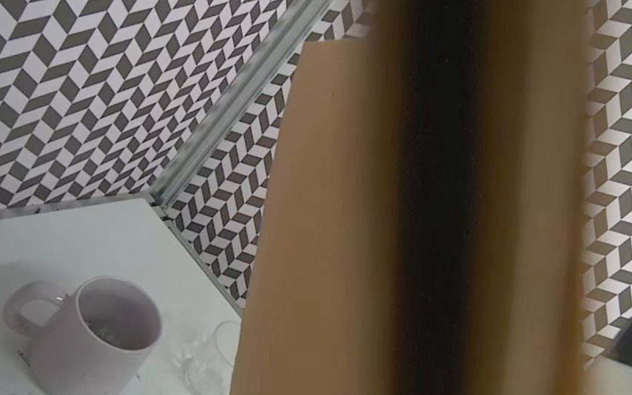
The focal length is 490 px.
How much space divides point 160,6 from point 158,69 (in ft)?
0.295

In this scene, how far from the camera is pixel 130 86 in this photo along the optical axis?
0.620m

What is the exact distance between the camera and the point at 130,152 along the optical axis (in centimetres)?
72.8

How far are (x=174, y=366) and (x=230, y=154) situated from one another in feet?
1.052

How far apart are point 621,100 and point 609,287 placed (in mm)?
234

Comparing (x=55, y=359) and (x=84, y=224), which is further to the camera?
(x=84, y=224)

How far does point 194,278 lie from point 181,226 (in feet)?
0.426

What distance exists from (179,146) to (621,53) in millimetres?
641

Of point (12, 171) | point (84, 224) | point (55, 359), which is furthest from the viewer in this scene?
point (84, 224)

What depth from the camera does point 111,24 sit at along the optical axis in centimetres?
53.1

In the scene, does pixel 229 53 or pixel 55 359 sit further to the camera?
pixel 229 53

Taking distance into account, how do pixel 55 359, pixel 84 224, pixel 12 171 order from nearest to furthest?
1. pixel 55 359
2. pixel 12 171
3. pixel 84 224

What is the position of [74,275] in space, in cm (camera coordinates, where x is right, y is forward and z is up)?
(-29.1, 62.7, -9.4)

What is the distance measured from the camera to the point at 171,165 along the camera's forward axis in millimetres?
827

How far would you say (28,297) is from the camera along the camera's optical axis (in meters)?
0.498

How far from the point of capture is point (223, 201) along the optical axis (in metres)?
0.824

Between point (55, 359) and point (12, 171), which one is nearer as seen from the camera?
point (55, 359)

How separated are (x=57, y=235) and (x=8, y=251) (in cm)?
6.2

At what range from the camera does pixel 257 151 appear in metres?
0.792

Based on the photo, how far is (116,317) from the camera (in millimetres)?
557

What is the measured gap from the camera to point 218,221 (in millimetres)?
832

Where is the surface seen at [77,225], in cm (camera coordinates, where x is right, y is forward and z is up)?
(-30.7, 67.4, -3.8)

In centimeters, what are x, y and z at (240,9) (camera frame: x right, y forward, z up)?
(-8.9, 65.3, 22.1)
